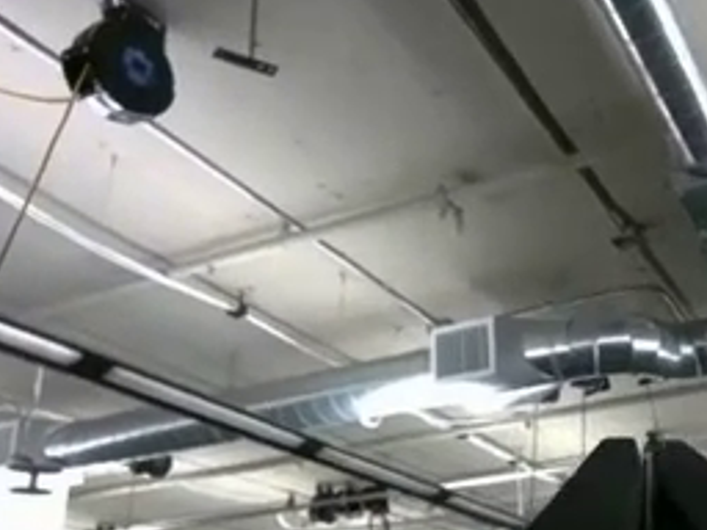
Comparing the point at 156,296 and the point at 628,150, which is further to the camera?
the point at 156,296

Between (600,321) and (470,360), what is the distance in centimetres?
53.0

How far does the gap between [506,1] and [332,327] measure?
6.118 ft

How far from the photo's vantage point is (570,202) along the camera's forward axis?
9.370ft

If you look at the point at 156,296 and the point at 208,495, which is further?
the point at 208,495

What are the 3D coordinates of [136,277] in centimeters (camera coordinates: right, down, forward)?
(-74.3, 5.2, 344.3)

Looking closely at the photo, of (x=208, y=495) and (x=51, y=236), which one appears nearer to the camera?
(x=51, y=236)

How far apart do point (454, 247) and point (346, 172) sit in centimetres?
53.7

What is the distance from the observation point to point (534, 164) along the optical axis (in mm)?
2692

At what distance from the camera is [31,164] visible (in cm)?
289.0

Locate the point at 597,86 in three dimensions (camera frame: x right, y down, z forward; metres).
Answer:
(0.660, -0.486, 2.375)

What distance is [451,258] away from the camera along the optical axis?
10.569 ft

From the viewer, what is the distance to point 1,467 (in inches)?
171.99

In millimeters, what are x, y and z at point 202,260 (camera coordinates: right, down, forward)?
(-500, -9, 3326)

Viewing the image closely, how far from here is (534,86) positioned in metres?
2.40

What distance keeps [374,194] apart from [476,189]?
328 mm

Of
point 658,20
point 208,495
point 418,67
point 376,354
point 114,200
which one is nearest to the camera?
point 658,20

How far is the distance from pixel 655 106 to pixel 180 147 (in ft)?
4.60

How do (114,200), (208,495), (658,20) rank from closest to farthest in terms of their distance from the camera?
(658,20), (114,200), (208,495)

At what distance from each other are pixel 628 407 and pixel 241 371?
179.0 centimetres

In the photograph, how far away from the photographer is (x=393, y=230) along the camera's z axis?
10.198 feet

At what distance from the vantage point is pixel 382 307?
3.56 m

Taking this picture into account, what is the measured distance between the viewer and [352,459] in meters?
4.28
